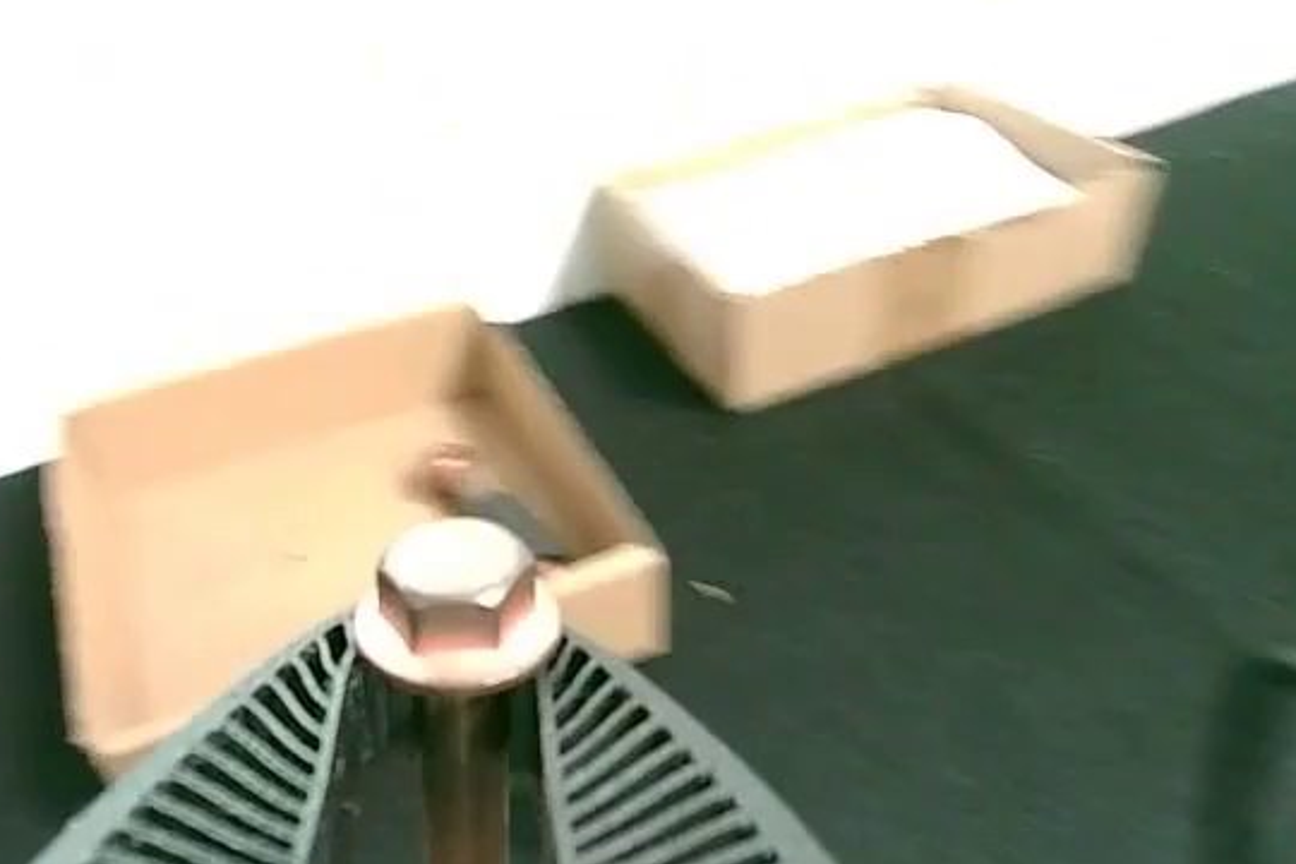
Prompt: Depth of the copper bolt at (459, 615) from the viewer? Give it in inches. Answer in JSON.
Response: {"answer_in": 4.2}

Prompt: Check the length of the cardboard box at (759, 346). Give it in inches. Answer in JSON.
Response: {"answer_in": 8.0}

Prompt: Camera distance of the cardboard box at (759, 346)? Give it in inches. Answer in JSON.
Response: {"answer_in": 15.0}

